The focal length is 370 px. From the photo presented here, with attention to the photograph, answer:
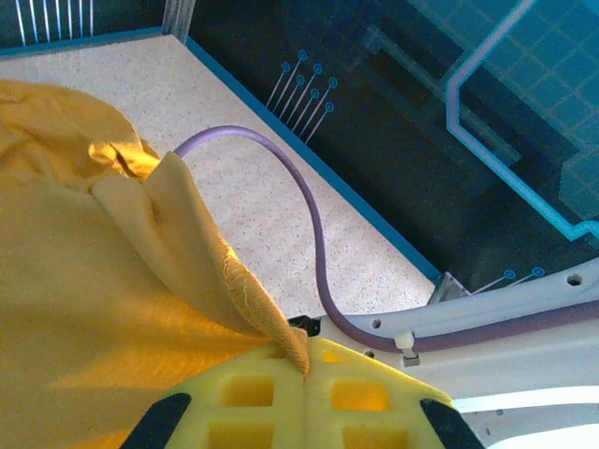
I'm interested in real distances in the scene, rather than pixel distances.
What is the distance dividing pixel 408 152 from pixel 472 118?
0.113m

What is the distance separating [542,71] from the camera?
460mm

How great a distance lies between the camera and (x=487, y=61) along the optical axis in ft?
1.599

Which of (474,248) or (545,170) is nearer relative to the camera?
(545,170)

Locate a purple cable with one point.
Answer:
[317,226]

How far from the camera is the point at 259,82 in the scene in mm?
714

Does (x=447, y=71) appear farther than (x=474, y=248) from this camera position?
No

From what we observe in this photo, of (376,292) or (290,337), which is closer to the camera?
(290,337)

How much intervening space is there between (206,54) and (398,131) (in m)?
0.423

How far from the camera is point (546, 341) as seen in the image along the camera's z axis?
0.515ft

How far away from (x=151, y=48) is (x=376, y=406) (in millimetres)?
755

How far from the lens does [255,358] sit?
0.077m

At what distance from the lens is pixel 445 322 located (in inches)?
7.36

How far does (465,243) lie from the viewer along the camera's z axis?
63.7 cm

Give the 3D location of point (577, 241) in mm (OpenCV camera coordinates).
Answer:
(414, 26, 535)

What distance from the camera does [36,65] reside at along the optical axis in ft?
1.751

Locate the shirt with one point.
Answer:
[84,299]

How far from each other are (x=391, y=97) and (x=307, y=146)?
19.5 cm

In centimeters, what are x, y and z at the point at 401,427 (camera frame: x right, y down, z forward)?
(1.6, 3.2, 5.7)
